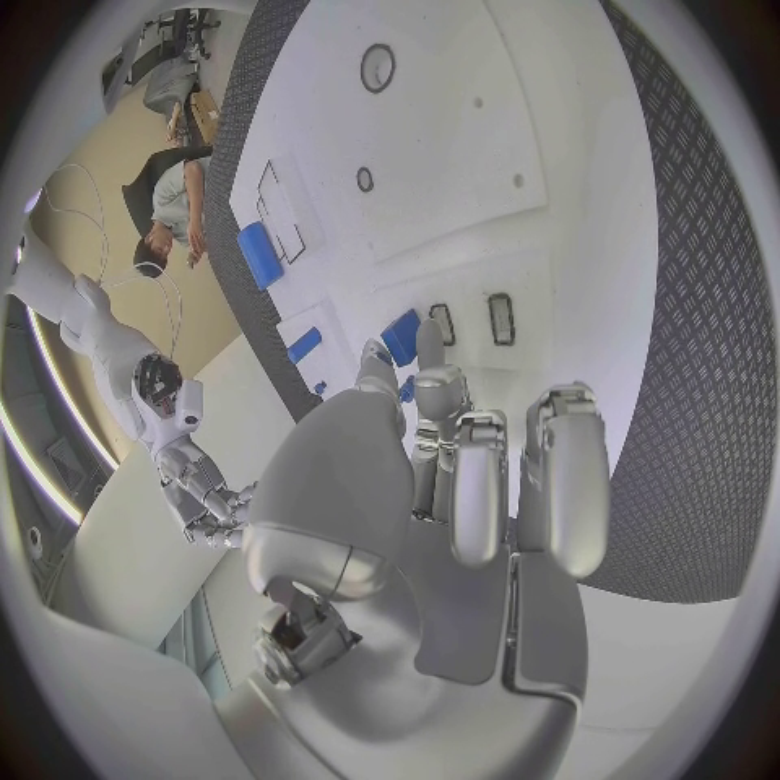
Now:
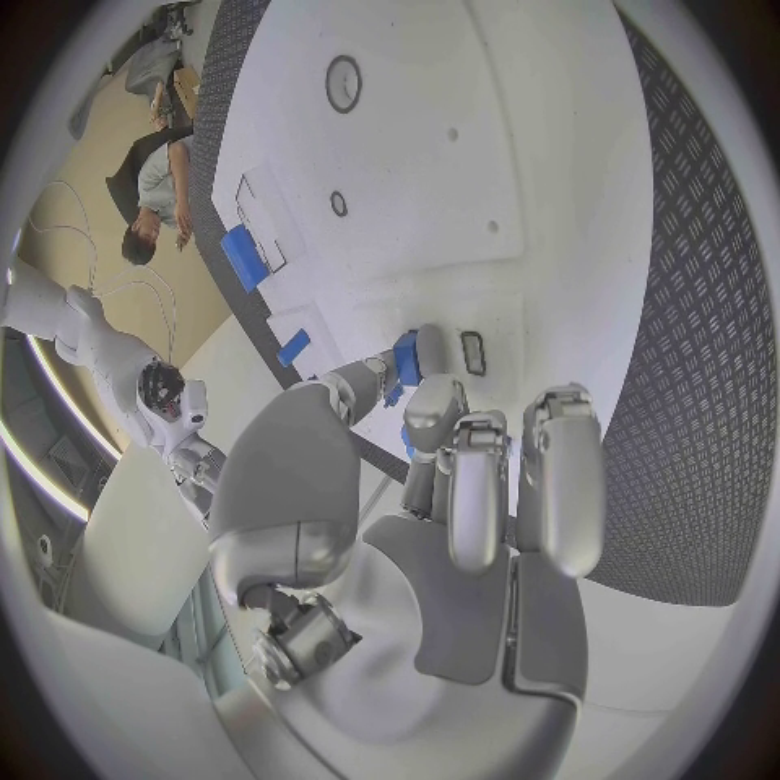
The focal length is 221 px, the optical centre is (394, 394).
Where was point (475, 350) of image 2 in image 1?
[503, 316]
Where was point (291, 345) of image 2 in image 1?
[300, 344]
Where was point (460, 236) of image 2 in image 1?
[487, 194]
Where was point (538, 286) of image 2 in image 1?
[563, 239]
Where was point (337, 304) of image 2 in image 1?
[354, 294]
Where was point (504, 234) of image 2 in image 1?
[529, 187]
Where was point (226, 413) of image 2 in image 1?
[229, 434]
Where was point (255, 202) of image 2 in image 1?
[278, 188]
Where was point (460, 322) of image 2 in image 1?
[488, 285]
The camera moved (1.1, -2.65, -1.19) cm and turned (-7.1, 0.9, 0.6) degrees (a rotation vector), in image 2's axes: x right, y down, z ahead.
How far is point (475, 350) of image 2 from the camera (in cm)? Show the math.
In image 1: (503, 316)
Lens distortion: too large to triangulate
Depth by eye ~ 11.0 cm
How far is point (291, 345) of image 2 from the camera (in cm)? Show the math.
In image 1: (300, 344)
Lens distortion: too large to triangulate
Depth by eye ~ 21.1 cm
